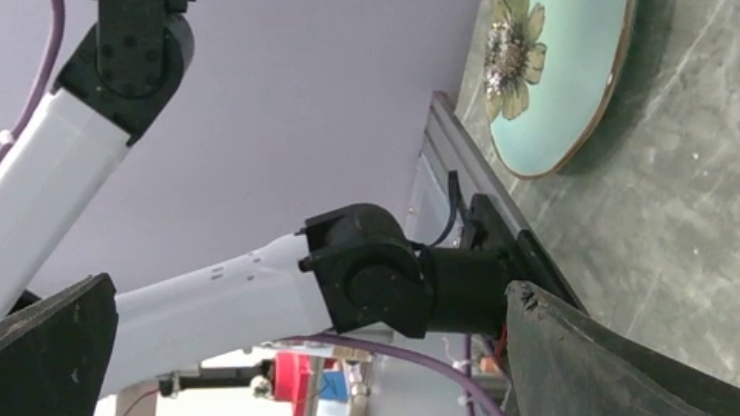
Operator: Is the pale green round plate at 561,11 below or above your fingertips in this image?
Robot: Above.
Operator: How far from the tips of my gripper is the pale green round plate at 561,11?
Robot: 36.3 cm.
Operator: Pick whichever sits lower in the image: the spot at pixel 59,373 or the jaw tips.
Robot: The spot at pixel 59,373.
